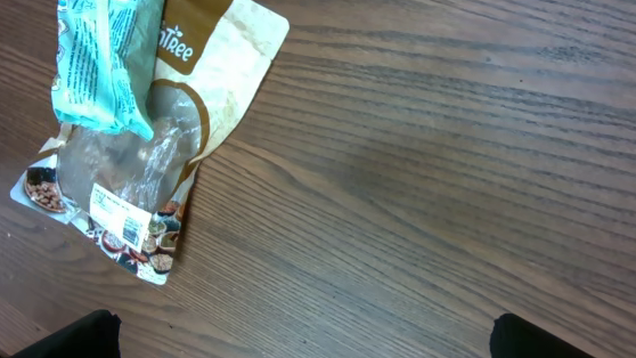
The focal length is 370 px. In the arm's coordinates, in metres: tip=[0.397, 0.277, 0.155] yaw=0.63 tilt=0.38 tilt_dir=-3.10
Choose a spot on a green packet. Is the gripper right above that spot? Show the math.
Green packet: at (108, 21)
Spot straight below the gripper: (392, 197)
Gap right in the image ≈ -0.185 m
Gap up in the image ≈ 0.114 m
Image right, in the arm's axes = (cos(yaw), sin(yaw)) = (cos(0.63), sin(0.63)) = (0.808, 0.589)
Image up, in the arm's axes = (-sin(yaw), cos(yaw)) = (-0.589, 0.808)
Move = gap right × image right + gap up × image up = -0.185 × (0.808, 0.589) + 0.114 × (-0.589, 0.808) = (-0.217, -0.017) m
New position = tip + move = (0.397, 0.277) + (-0.217, -0.017) = (0.180, 0.260) m
Length of the move = √((-0.217)² + (-0.017)²) = 0.218 m
Lined up (within 0.02 m)? 0.218 ≥ 0.02, so no
